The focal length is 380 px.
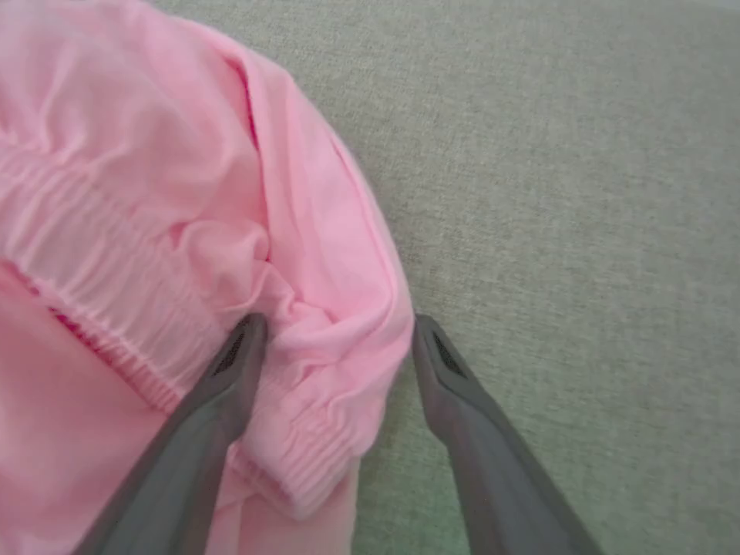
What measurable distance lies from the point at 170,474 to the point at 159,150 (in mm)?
76

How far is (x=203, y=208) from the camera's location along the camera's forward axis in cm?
9.9

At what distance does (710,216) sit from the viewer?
144 millimetres

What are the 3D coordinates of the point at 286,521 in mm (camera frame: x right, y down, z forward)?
(-22, 65, 94)

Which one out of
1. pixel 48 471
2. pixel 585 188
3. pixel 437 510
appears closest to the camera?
pixel 48 471

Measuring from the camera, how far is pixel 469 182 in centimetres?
14.6

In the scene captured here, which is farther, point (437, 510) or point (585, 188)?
point (585, 188)

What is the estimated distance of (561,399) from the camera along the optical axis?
4.44 inches

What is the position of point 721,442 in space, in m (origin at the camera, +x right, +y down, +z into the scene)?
(0.102, 0.048, 0.109)

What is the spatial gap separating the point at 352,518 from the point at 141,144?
110 mm

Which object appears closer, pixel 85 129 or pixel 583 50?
pixel 85 129

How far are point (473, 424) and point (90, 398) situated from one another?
0.295 ft

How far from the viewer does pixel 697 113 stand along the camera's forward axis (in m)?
0.17

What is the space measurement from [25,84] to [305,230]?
0.240ft

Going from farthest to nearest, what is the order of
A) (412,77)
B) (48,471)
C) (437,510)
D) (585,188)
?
(412,77) → (585,188) → (437,510) → (48,471)

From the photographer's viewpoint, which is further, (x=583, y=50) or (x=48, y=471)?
(x=583, y=50)

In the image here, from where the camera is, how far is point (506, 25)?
0.644ft

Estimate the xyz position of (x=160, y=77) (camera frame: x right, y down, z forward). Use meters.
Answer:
(-0.058, -0.055, 0.103)

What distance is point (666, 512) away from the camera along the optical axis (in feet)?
0.33

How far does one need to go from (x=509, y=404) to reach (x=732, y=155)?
0.472ft

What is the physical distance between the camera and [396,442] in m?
0.11

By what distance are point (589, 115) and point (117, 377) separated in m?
0.20

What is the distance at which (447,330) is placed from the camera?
12.0 centimetres
